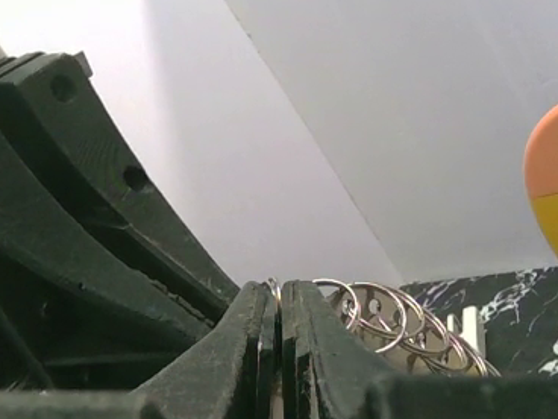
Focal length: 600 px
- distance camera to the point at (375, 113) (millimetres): 903
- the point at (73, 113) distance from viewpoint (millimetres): 169
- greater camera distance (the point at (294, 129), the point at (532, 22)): point at (294, 129)
